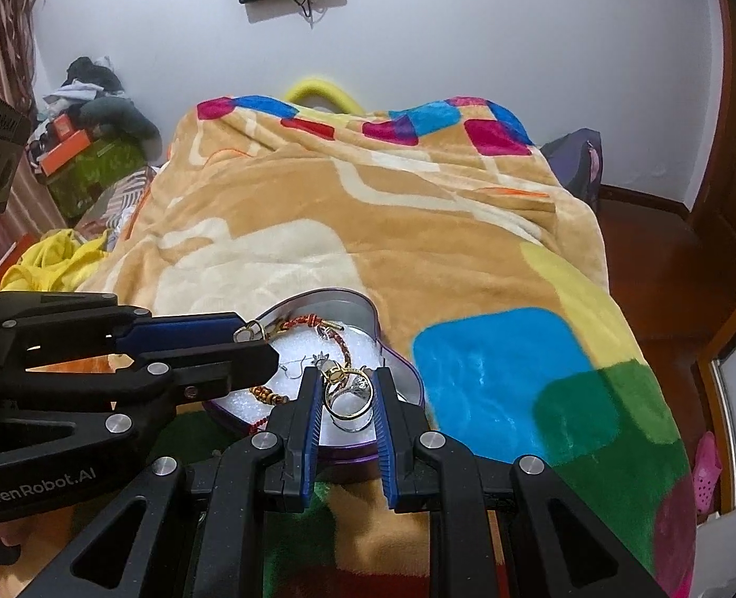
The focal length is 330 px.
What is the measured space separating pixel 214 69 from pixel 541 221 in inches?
57.95

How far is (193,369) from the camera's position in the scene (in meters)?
0.093

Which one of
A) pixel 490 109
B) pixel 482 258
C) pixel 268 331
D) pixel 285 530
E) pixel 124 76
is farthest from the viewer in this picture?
pixel 124 76

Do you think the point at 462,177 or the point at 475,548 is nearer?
the point at 475,548

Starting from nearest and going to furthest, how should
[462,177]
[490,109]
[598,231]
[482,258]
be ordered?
1. [482,258]
2. [598,231]
3. [462,177]
4. [490,109]

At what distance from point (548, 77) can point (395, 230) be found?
1313 mm

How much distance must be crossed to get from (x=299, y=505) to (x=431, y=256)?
194 mm

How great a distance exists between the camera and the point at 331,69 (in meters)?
1.083

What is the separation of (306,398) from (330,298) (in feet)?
0.300

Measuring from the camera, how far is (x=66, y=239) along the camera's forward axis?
0.497m

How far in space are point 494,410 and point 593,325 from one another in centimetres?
10.4

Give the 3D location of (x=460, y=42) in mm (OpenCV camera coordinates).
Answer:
(381, -976, 929)

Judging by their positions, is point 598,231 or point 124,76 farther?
point 124,76

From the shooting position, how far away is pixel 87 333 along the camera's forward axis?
9.4 cm

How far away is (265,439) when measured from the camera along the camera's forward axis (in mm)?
76

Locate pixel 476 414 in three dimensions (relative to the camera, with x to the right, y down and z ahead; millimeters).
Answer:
(54, 56, 147)

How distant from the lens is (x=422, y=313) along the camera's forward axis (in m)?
0.199

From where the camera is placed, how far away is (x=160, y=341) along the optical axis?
11.1 cm

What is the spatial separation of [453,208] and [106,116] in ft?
5.554

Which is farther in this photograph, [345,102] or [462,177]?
[345,102]

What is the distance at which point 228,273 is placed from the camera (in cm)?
24.6

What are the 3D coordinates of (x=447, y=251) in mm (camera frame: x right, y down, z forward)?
(60, -35, 236)

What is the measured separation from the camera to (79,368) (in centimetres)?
16.2
